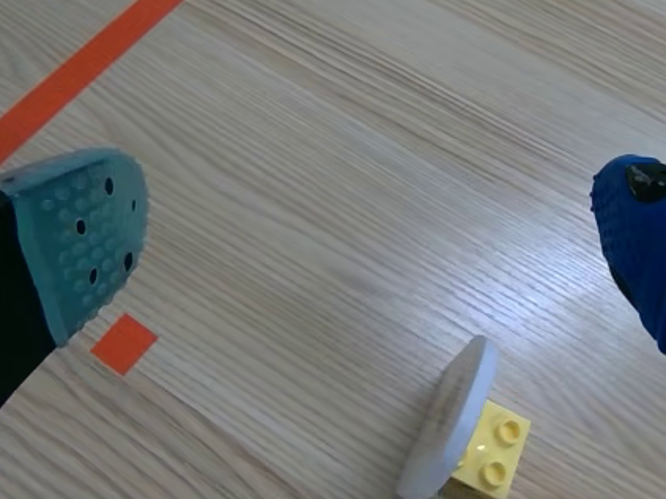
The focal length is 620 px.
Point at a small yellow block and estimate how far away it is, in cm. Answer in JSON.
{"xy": [488, 463], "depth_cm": 22.8}
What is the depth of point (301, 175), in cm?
30.6
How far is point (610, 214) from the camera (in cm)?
11.5
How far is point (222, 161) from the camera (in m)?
0.305
